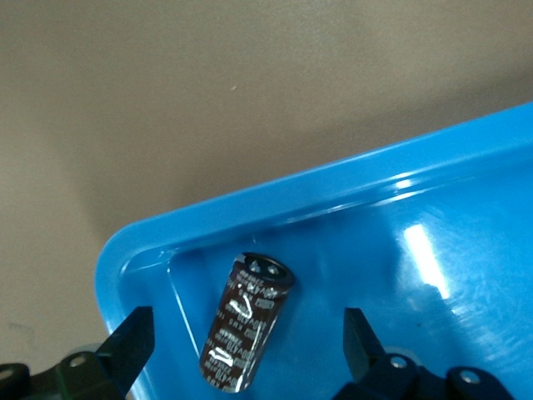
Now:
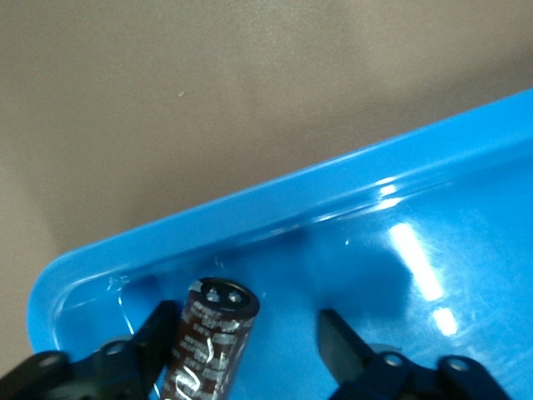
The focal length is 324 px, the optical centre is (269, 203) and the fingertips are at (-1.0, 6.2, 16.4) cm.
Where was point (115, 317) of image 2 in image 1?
[164, 283]
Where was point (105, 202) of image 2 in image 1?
[159, 182]
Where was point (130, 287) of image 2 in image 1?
[177, 258]
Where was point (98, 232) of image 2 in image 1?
[151, 208]
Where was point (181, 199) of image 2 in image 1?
[227, 182]
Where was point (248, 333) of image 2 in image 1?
[283, 301]
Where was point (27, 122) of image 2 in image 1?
[93, 108]
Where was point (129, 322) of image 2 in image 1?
[175, 289]
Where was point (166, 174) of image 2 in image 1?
[216, 159]
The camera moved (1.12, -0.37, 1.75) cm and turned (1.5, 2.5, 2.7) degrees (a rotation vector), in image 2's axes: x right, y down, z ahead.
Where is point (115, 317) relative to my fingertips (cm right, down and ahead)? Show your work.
In image 1: (164, 283)
Lens distortion: small
With the camera's turn undone = (164, 283) rotated by (-1.5, -2.5, -2.7) degrees = (152, 299)
Parallax in x = 152 - 115 = 37 px
Pixels from centre = 152 - 269 = -117 px
Depth = (focal length × move right - pixels from centre × move ahead) / parallax = (324 × 1.12 - (-117) × 1.75) / 37 = (362.88 - (-204.75)) / 37 = 567.63 / 37 = 15.3 cm
Right of the camera = (x - centre x) × depth / focal length = (115 - 269) × 15.3 / 324 = -7.3 cm
Down from the camera = (y - centre y) × depth / focal length = (317 - 203) × 15.3 / 324 = 5.4 cm
Offset = (right, down, depth) - fingertips = (-7.3, 5.4, 15.3) - (-1.0, 6.2, 16.4) = (-6.3, -0.8, -1.1) cm
Is that point where the fingertips would close? no
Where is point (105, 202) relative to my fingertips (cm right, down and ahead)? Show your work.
In image 1: (159, 182)
Lens distortion: small
With the camera's turn undone = (159, 182) rotated by (-1.5, -2.5, -2.7) degrees = (142, 196)
Parallax in x = 142 - 105 = 37 px
Pixels from centre = 142 - 269 = -127 px
Depth = (focal length × move right - pixels from centre × move ahead) / parallax = (324 × 1.12 - (-127) × 1.75) / 37 = (362.88 - (-222.25)) / 37 = 585.13 / 37 = 15.8 cm
Right of the camera = (x - centre x) × depth / focal length = (105 - 269) × 15.8 / 324 = -8.0 cm
Down from the camera = (y - centre y) × depth / focal length = (202 - 203) × 15.8 / 324 = 0.0 cm
Offset = (right, down, depth) - fingertips = (-8.0, 0.0, 15.8) - (-1.0, 6.2, 16.4) = (-7.0, -6.2, -0.6) cm
Is that point where the fingertips would close? no
